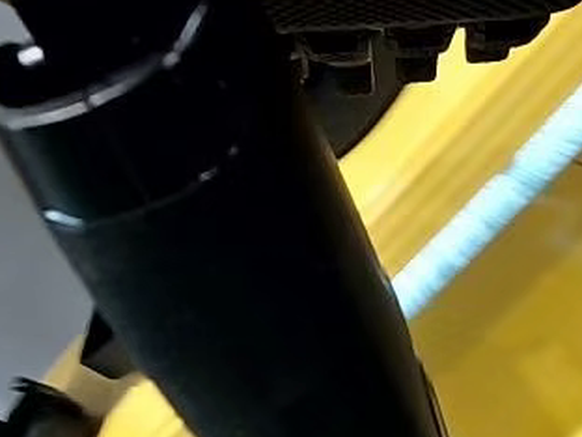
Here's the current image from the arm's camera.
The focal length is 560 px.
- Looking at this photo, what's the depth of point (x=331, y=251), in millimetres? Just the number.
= 75
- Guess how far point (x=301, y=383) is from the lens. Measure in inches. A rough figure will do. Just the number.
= 3
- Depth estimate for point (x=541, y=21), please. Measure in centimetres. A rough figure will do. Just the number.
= 10
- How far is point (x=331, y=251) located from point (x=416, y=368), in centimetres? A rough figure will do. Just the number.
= 3
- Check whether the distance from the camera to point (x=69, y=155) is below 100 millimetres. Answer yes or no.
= yes
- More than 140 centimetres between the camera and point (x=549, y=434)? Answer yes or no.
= no
